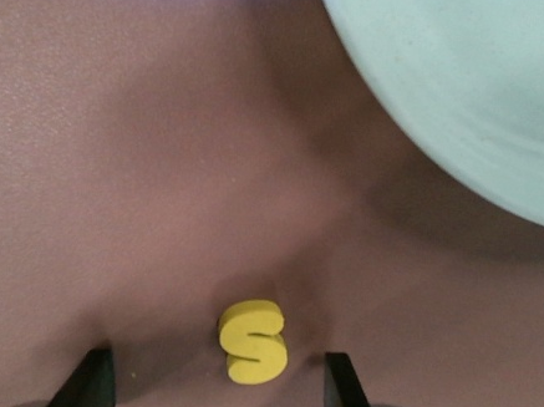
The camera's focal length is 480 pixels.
State the lateral offset of the glossy green plate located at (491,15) with respect to the gripper tips.
Answer:
8 cm to the right.
Report the depth value at the glossy green plate.
Answer:
~13 cm.
